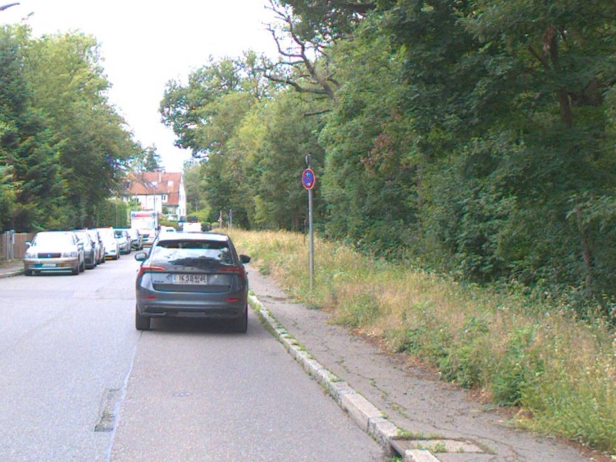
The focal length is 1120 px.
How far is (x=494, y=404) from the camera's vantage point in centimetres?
989

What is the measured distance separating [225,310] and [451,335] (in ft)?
15.1

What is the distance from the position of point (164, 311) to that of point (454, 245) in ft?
46.0

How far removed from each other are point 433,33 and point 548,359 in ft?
37.3

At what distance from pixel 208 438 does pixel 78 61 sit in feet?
190

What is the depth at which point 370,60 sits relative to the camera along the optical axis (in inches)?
1771

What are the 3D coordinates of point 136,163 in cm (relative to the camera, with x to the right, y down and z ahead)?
(-1117, -421, 7207)

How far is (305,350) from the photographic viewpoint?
13928 millimetres

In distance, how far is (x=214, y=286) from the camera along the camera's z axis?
52.3 ft

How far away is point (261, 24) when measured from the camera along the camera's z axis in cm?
6148

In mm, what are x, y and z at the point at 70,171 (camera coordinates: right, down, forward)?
(-13711, -3315, 63733)

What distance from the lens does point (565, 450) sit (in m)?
7.97

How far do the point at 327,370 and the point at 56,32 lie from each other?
70510 mm

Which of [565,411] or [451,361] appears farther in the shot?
[451,361]

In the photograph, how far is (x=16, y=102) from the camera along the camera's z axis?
50716 millimetres

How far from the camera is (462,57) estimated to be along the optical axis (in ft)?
67.4

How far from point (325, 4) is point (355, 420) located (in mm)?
23837

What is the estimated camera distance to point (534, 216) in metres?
23.3

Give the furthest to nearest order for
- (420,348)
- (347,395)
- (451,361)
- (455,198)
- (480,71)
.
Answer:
1. (455,198)
2. (480,71)
3. (420,348)
4. (451,361)
5. (347,395)

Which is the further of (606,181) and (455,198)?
(455,198)

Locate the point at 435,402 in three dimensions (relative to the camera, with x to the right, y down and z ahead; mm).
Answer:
(1124, 1447, 10109)

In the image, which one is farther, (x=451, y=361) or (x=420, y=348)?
(x=420, y=348)

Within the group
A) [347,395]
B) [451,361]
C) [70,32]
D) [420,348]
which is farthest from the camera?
[70,32]
